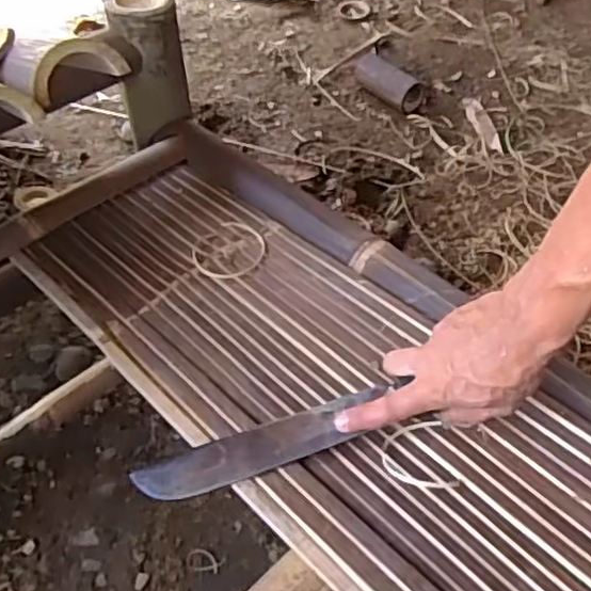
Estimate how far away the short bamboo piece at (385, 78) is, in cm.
151.3
